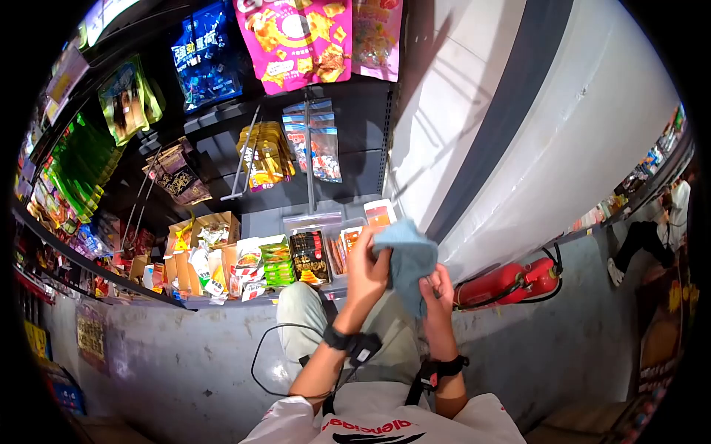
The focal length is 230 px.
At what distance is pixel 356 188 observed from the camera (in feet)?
3.151

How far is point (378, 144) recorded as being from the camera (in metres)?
0.746

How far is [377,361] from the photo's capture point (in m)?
0.526

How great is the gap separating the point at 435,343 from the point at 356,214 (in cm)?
66.4

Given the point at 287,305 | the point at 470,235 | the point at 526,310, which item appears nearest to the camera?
the point at 470,235

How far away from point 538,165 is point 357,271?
0.982 ft

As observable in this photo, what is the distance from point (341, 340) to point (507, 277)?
54.6 centimetres

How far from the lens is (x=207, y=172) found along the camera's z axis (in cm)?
64.2

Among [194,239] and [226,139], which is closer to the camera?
[226,139]

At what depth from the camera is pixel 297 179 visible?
33.87 inches

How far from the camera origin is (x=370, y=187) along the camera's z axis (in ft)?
3.185

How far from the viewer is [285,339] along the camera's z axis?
58.1 centimetres

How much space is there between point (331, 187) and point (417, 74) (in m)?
0.569

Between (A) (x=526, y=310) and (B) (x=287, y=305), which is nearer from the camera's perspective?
(B) (x=287, y=305)

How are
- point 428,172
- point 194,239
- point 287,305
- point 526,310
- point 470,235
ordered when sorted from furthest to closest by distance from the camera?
1. point 526,310
2. point 194,239
3. point 287,305
4. point 428,172
5. point 470,235

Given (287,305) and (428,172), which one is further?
(287,305)

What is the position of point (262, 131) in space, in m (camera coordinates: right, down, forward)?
(-0.225, -0.231, 0.458)

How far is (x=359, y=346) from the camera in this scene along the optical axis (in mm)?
335

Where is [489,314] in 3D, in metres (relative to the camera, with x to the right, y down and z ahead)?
(0.610, 0.393, 0.889)

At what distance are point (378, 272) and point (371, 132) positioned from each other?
0.521 meters

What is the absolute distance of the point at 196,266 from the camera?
0.731 m

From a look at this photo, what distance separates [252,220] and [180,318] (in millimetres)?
702

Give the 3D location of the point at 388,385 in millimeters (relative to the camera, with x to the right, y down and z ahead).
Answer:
(79, 416, 507)
